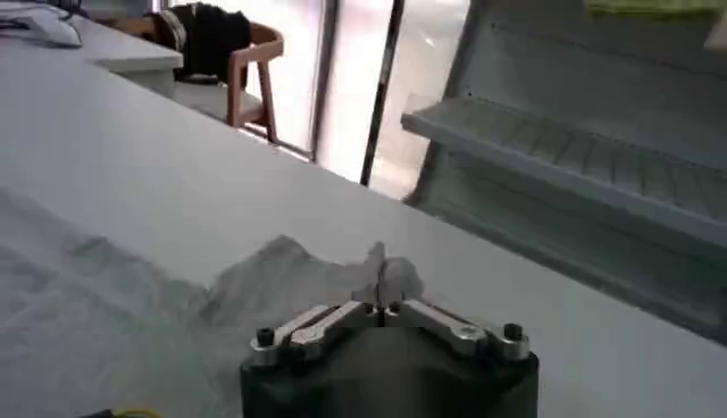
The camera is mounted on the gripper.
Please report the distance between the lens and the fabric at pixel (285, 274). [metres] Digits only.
0.267
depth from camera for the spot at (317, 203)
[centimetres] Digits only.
35.9
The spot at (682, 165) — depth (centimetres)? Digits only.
93.2
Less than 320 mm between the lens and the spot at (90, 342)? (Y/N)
Y
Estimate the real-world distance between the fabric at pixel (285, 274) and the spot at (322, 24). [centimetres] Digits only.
163.2
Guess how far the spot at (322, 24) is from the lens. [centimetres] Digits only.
163.6
